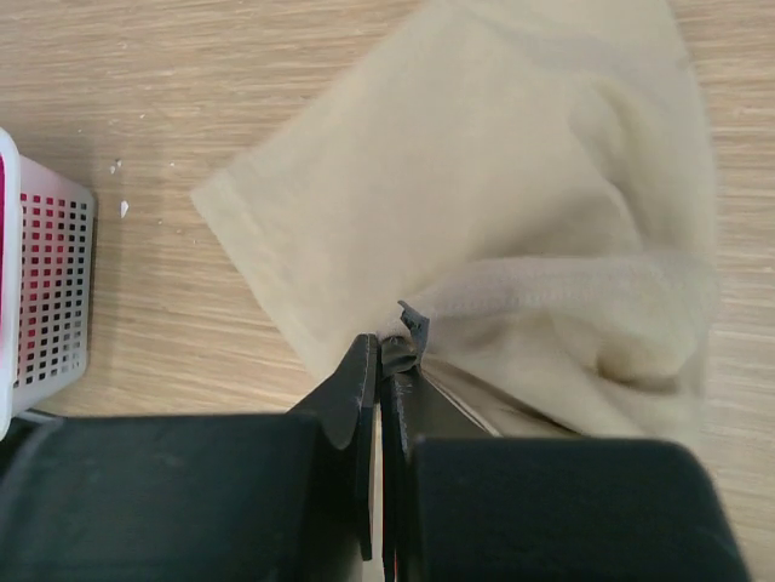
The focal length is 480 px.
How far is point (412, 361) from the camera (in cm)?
11.9
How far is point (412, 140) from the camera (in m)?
0.364
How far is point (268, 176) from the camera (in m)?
0.406
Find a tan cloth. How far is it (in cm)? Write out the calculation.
Location: (504, 175)
Edges: (208, 222), (713, 222)
Apparent span = 713 - 208 = 505 px
Physical span: about 39.1 cm
Depth = focal length * physical span / apparent span = 480 * 39.1 / 505 = 37.2 cm
